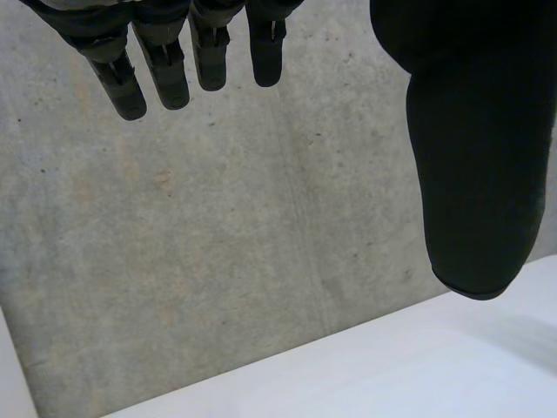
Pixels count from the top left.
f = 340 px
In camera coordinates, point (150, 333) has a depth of 26.0 inches.
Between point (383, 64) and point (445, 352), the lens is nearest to point (445, 352).
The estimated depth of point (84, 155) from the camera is 24.4 inches.
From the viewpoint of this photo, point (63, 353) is 24.8 inches away.
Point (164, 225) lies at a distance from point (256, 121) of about 10.8 inches.
